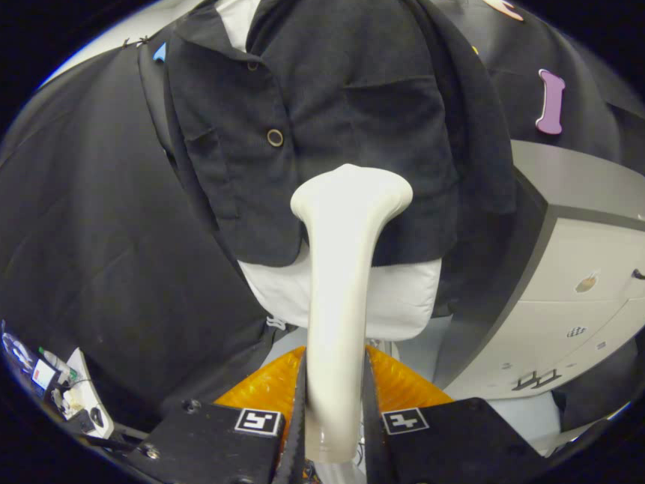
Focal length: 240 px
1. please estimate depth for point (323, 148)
about 245 mm
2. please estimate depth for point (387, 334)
about 356 mm
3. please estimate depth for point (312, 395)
about 100 mm
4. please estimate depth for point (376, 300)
about 317 mm
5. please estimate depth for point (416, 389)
about 84 mm
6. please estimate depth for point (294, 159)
about 263 mm
